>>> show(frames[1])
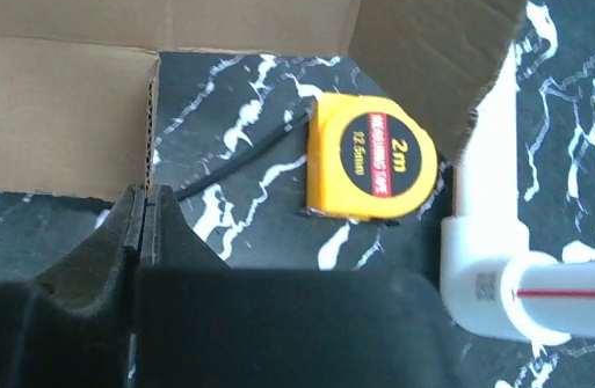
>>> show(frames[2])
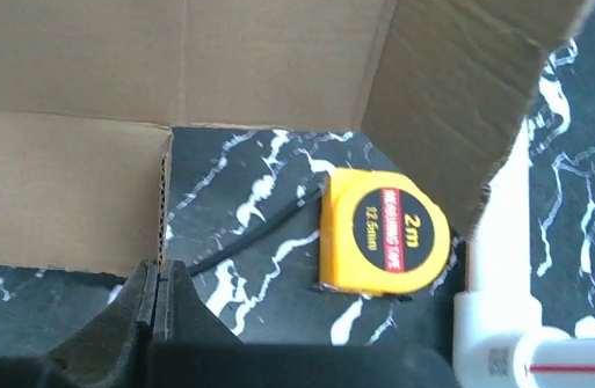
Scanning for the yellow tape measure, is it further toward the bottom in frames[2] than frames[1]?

yes

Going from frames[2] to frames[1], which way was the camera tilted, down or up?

down

